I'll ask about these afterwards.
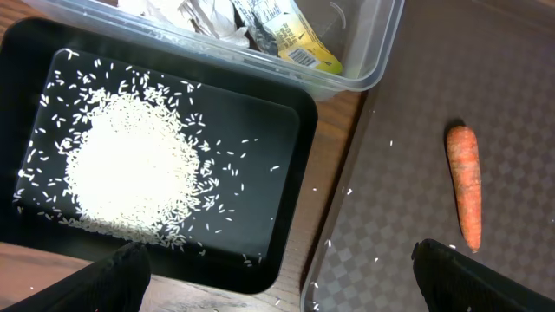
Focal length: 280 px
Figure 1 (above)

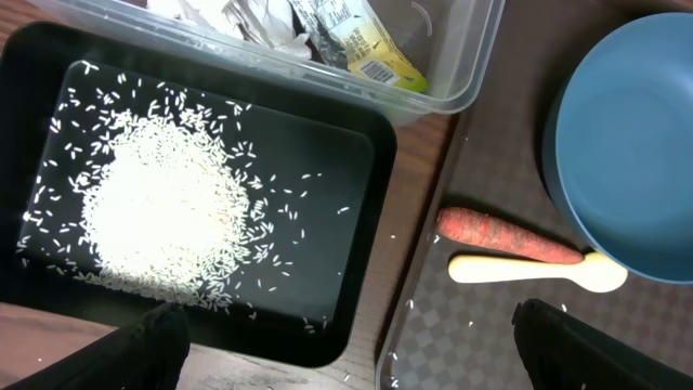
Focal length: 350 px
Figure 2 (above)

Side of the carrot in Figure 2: right.
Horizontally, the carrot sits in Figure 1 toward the right.
